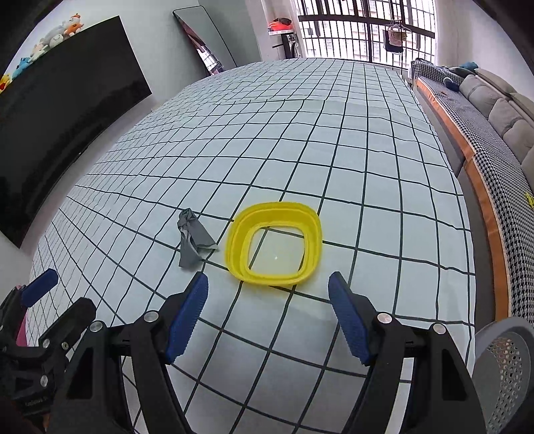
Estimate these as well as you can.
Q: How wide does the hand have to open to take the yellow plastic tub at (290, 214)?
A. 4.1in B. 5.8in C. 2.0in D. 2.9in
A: D. 2.9in
